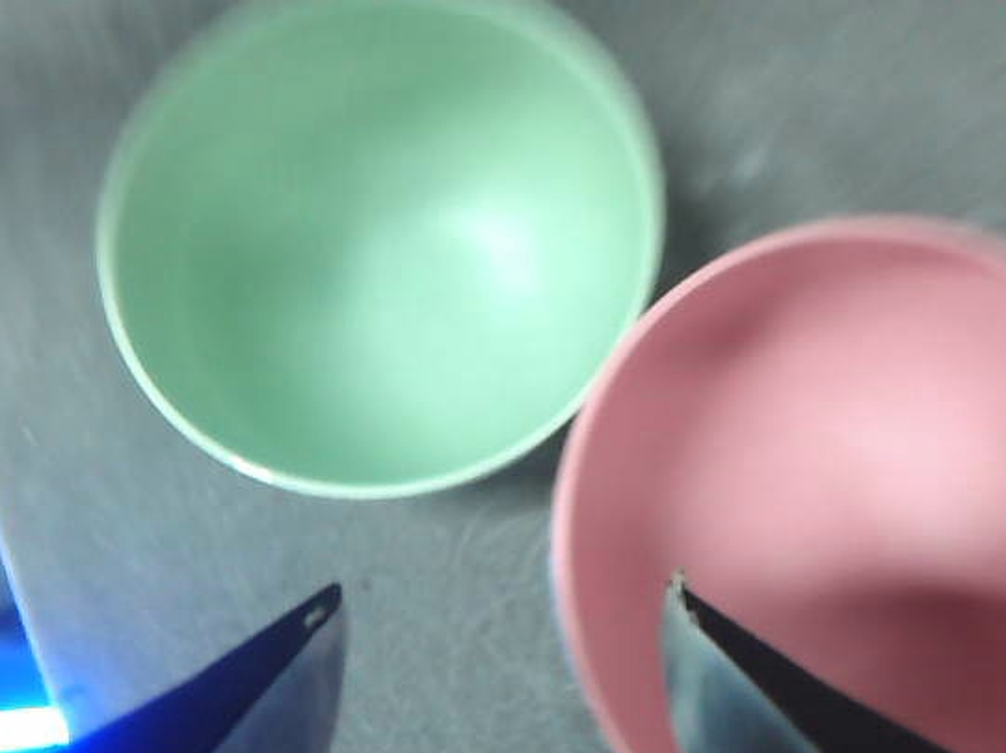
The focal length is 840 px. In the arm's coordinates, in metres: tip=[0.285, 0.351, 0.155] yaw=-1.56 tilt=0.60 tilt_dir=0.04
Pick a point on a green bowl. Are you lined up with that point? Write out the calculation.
Green bowl: at (382, 214)
Spot straight below the gripper: (508, 621)
Gap right in the image ≈ -0.046 m
Gap up in the image ≈ 0.140 m
Image right, in the arm's axes = (cos(yaw), sin(yaw)) = (cos(-1.56), sin(-1.56)) = (0.011, -1.000)
Image up, in the arm's axes = (-sin(yaw), cos(yaw)) = (1.000, 0.011)
Move = gap right × image right + gap up × image up = -0.046 × (0.011, -1.000) + 0.140 × (1.000, 0.011) = (0.139, 0.048) m
New position = tip + move = (0.285, 0.351) + (0.139, 0.048) = (0.424, 0.399) m
Distance to move = √(0.139² + 0.048²) = 0.147 m
Lined up (within 0.02 m)? 0.147 ≥ 0.02, so no
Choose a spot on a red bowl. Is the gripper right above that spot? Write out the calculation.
Red bowl: at (835, 428)
Spot straight below the gripper: (508, 621)
Gap right in the image ≈ 0.097 m
Gap up in the image ≈ 0.056 m
Image right, in the arm's axes = (cos(yaw), sin(yaw)) = (cos(-1.56), sin(-1.56)) = (0.011, -1.000)
Image up, in the arm's axes = (-sin(yaw), cos(yaw)) = (1.000, 0.011)
Move = gap right × image right + gap up × image up = 0.097 × (0.011, -1.000) + 0.056 × (1.000, 0.011) = (0.057, -0.096) m
New position = tip + move = (0.285, 0.351) + (0.057, -0.096) = (0.342, 0.255) m
Distance to move = √(0.057² + (-0.096)²) = 0.112 m
Lined up (within 0.02 m)? 0.112 ≥ 0.02, so no
